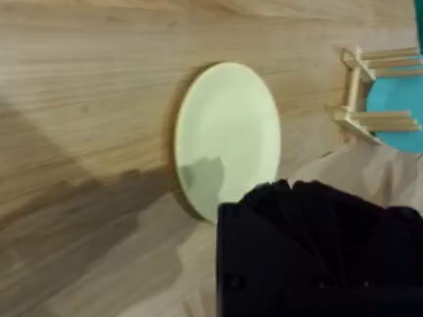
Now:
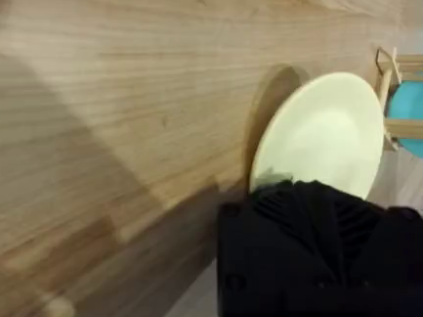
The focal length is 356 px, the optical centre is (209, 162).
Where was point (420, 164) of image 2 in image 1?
out of view
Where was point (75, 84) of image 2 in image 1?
[1, 81]
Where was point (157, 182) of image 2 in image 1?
[83, 156]
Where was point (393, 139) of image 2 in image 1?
[371, 133]
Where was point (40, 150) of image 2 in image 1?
out of view
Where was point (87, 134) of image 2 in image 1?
[15, 116]
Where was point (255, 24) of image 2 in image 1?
[175, 34]
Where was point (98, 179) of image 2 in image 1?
[25, 149]
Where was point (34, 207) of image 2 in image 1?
out of view
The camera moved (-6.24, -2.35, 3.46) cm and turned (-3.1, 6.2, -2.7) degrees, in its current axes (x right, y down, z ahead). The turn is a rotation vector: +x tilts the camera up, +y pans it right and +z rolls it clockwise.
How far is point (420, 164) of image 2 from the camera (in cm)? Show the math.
Same point in image 1: out of view, so can't triangulate
Estimated depth ≈ 79.9 cm
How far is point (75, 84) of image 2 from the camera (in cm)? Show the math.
Same point in image 1: (1, 81)
Lens distortion: small
With the camera's turn undone = (1, 81) rotated by (3.1, -6.2, 2.7) degrees = (-53, 42)
Parallax in x = -53 − 75 = -128 px
Pixels from centre = -53 − 209 = -262 px
Depth = (focal length × move right − pixels from centre × move ahead) ÷ parallax = (356 × (-6.24) − (-262) × 3.46) ÷ (-128) = (-2221.44 − (-906.52)) ÷ (-128) = -1314.92 ÷ (-128) = 10.3 cm
